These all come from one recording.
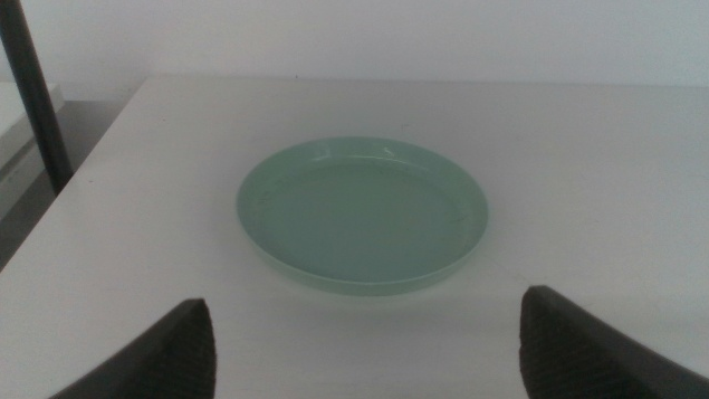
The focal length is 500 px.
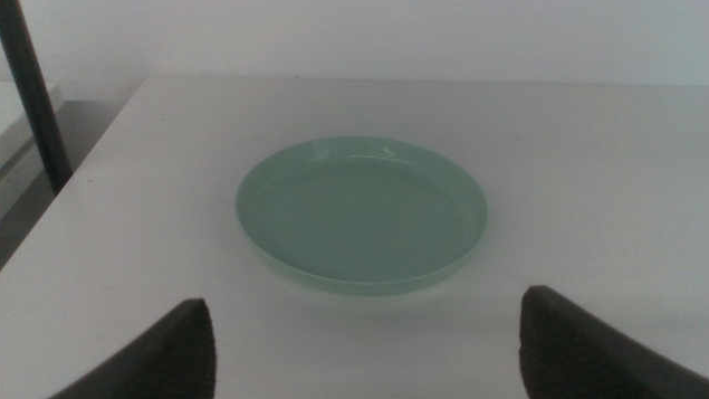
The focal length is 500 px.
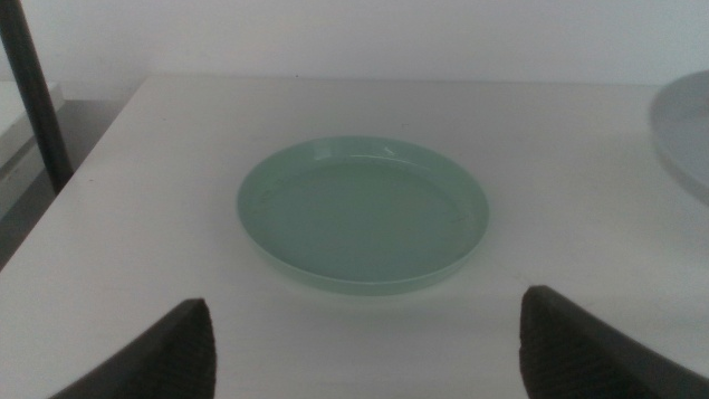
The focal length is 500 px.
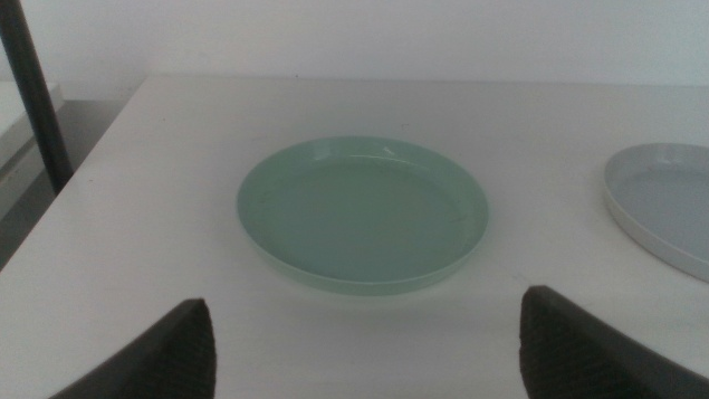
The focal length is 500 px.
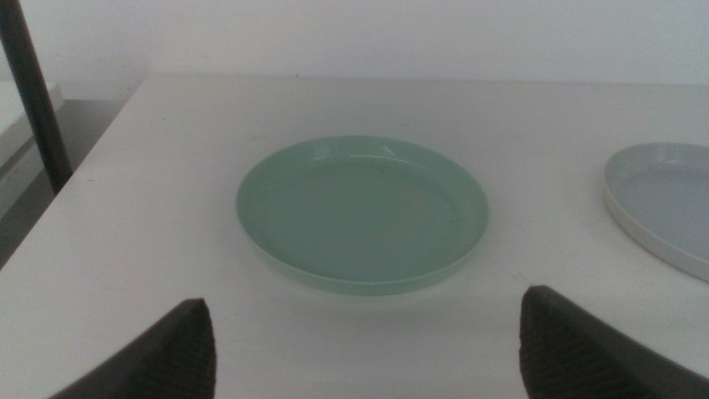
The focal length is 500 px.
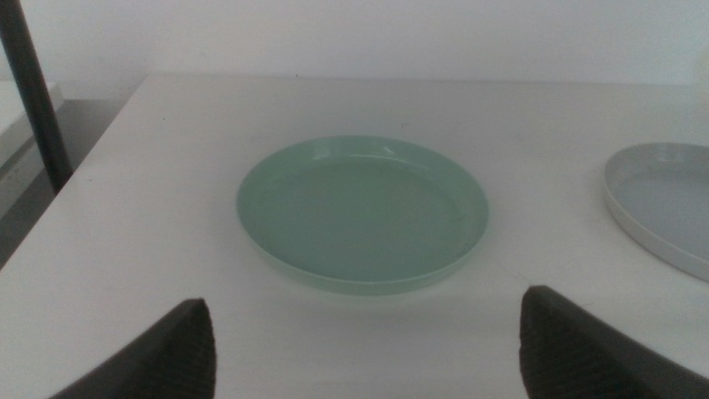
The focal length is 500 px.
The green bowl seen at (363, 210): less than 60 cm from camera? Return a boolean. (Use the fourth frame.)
True
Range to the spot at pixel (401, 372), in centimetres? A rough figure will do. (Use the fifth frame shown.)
The spot at pixel (401, 372) sits about 26 cm away.
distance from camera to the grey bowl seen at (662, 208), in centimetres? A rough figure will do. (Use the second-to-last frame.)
About 39 cm from the camera.
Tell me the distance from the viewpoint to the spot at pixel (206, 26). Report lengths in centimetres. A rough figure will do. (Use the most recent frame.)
Maybe 57 cm.
